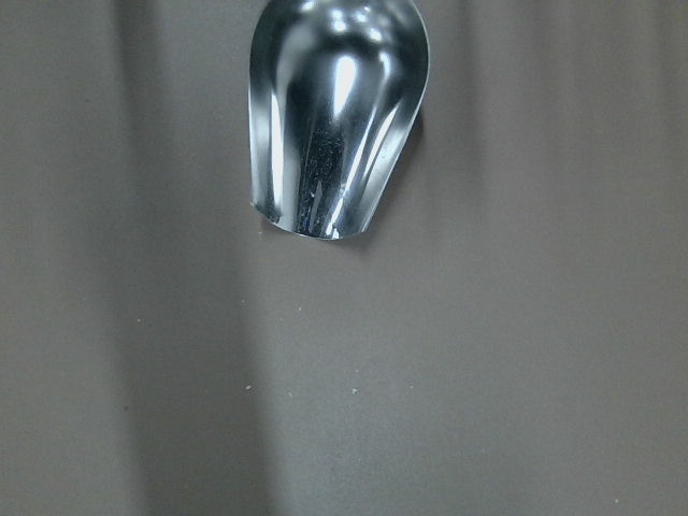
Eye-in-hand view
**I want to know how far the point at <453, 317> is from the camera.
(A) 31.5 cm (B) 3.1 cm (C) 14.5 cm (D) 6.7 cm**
(A)

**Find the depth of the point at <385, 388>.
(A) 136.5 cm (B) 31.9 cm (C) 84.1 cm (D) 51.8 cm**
(B)

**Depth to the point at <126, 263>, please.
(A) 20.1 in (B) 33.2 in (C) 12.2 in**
(C)

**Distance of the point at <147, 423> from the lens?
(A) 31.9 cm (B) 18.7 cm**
(A)

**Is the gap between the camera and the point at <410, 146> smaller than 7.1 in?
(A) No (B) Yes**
(A)

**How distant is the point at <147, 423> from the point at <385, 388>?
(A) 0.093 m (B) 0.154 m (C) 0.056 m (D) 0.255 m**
(B)

